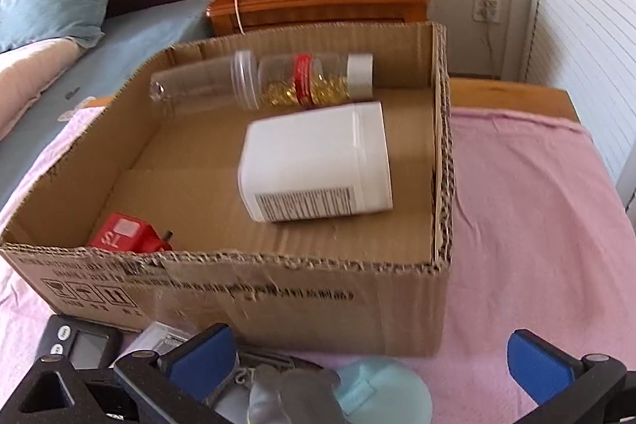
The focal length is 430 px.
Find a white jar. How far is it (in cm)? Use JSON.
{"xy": [319, 168], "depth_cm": 22.1}
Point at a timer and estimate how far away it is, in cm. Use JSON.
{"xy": [84, 345], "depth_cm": 20.8}
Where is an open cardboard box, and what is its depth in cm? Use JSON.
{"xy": [251, 297], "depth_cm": 17.1}
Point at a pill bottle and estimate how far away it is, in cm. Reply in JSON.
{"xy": [314, 80], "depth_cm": 31.2}
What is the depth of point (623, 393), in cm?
7.7
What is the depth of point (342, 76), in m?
0.316
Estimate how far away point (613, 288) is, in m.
0.222
